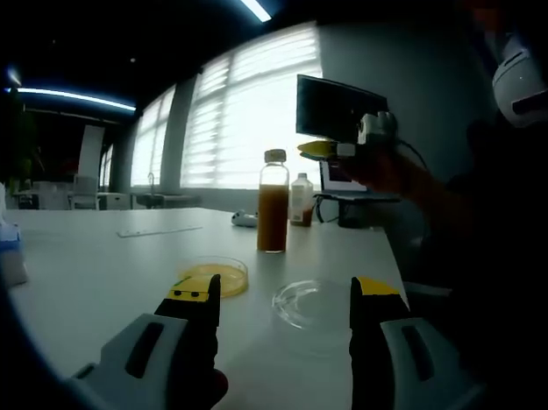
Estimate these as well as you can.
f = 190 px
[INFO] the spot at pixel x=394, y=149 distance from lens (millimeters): 281
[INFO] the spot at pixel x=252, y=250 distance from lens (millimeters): 423
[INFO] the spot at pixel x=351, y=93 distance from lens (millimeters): 903
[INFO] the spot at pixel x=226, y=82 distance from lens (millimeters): 1822
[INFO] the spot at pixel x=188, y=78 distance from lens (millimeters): 2227
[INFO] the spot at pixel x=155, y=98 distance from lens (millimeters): 2821
